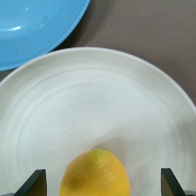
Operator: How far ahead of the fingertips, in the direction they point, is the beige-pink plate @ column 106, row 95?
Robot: Approximately 1.1 in.
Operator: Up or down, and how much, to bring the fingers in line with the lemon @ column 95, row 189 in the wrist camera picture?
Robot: Down: 0.3 in.
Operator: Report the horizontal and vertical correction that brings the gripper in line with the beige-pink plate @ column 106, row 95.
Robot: Right: 0.0 in; up: 2.5 in.
